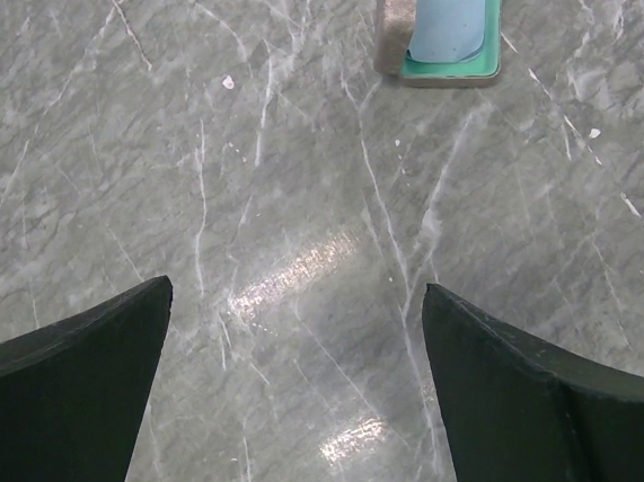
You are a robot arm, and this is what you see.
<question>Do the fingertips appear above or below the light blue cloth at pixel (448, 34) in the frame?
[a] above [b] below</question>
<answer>[b]</answer>
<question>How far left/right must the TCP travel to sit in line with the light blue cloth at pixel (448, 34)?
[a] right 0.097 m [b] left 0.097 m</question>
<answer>[a]</answer>
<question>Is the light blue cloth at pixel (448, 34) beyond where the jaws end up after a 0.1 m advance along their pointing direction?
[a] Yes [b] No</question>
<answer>[a]</answer>
